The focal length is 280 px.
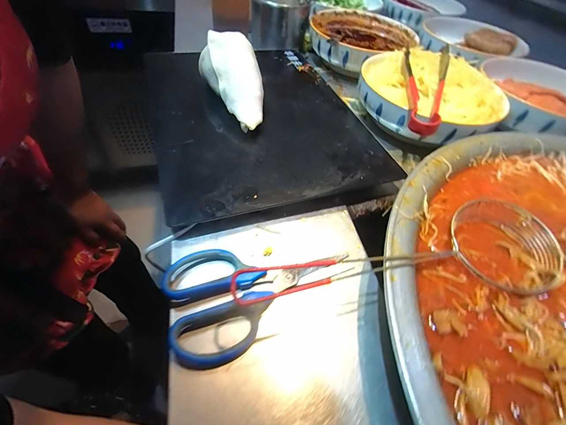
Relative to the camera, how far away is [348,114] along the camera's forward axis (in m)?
0.453

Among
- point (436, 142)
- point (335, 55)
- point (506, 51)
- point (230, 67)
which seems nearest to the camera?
point (230, 67)

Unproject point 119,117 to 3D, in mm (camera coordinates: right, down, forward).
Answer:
(-597, -346, 1016)

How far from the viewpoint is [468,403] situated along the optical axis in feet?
0.626

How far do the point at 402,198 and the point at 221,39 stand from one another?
1.071ft

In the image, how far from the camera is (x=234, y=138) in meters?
0.418

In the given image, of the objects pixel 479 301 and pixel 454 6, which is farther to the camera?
pixel 454 6

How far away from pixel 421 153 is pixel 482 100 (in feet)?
0.366

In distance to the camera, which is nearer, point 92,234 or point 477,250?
point 477,250

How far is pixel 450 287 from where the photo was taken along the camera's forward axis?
9.83 inches

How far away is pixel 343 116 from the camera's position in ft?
1.458

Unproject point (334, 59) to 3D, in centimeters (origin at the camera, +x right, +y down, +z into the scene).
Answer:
(10.3, -30.1, 55.0)

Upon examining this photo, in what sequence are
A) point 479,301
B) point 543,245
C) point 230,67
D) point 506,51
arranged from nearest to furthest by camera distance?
1. point 479,301
2. point 543,245
3. point 230,67
4. point 506,51

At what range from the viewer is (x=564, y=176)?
365mm

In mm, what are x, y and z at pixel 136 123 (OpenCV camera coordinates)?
(-547, -330, 1037)

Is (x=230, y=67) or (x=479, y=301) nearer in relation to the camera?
(x=479, y=301)

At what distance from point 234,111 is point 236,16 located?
0.806ft

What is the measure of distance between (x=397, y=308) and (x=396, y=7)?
0.828 metres

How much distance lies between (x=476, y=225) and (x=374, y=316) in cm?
15.0

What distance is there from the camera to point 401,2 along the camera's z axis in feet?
2.477

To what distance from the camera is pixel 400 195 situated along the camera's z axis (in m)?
0.295

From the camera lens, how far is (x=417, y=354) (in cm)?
19.8

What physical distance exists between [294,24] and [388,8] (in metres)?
0.328
